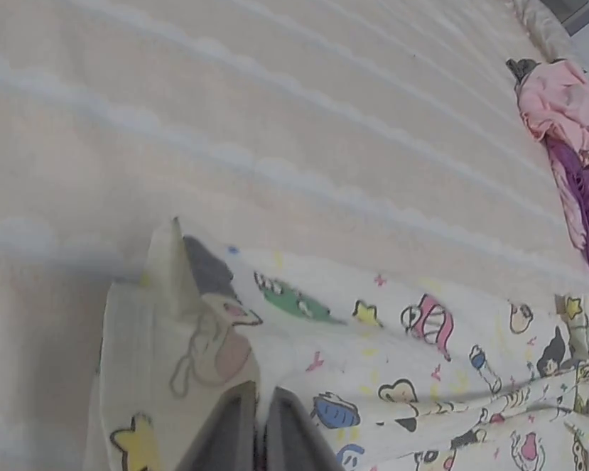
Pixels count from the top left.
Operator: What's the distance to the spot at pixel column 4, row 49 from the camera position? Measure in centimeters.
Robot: approximately 14.4 centimeters
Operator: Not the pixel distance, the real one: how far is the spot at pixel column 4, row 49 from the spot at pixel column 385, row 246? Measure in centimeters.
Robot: approximately 25.7 centimeters
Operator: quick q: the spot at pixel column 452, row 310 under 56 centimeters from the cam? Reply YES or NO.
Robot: YES
